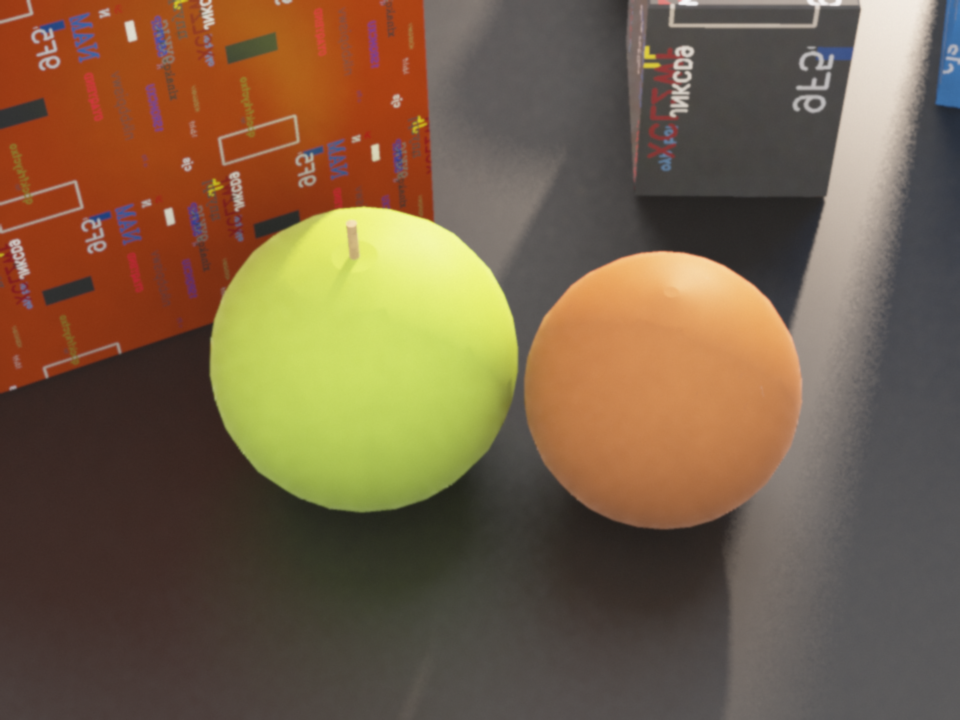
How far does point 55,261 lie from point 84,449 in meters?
0.050

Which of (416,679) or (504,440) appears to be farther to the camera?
(504,440)

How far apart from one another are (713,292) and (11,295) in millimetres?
181

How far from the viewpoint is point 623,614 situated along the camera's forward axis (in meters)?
0.389

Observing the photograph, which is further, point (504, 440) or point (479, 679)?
point (504, 440)

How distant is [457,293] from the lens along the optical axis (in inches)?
14.77

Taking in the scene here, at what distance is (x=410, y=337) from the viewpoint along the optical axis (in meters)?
0.365

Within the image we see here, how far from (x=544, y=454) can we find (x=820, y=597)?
76 millimetres

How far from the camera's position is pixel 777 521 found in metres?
0.407

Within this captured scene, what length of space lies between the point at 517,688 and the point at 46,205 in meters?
0.166

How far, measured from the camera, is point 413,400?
366 millimetres

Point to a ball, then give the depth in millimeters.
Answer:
[662,390], 360 millimeters

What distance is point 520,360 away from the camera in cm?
44.6

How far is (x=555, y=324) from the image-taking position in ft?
1.247

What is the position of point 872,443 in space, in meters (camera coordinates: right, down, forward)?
(0.103, 0.022, 0.424)

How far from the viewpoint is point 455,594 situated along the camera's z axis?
0.393 meters

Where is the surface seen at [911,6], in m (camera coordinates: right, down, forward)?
(0.148, -0.121, 0.557)

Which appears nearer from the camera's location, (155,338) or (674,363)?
(674,363)
